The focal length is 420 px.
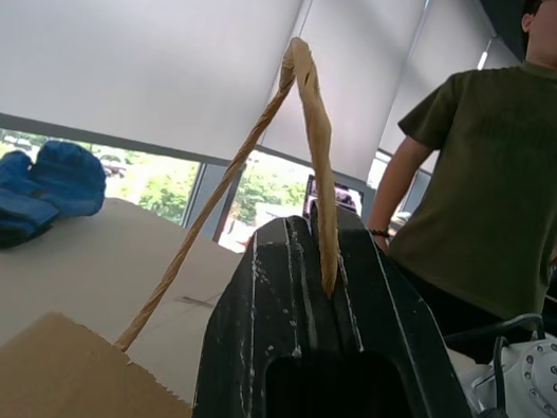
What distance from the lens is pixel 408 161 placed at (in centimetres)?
108.0

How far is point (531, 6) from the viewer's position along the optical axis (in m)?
0.99

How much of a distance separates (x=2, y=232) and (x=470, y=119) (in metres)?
0.98

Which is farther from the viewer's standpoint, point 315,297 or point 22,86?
point 22,86

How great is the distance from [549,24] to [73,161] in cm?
105.0

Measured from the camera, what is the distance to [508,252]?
980 millimetres

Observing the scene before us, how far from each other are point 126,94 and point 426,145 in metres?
0.79

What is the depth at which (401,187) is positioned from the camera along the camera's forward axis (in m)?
1.08

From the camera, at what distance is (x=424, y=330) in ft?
0.20

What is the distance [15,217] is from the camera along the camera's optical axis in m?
0.50

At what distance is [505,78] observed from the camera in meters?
1.00

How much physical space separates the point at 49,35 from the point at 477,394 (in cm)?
94.7

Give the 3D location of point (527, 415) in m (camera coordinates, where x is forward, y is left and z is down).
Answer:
(0.297, -0.173, 0.144)

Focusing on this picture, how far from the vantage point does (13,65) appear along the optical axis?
0.79 meters

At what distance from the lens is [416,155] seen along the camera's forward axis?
1.08 m

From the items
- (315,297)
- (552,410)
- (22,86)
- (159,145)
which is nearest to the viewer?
(315,297)

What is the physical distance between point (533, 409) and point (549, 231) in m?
0.81

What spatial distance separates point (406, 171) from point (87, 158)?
76.1cm

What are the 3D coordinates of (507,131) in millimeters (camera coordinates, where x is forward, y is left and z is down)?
(971, -529, -179)

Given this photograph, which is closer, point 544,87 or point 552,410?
point 552,410

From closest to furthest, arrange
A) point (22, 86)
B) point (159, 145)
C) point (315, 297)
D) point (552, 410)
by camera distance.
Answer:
1. point (315, 297)
2. point (552, 410)
3. point (22, 86)
4. point (159, 145)

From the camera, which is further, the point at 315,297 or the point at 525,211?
the point at 525,211

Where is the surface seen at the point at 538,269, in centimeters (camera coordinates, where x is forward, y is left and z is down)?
(98.4, -60.2, 14.0)
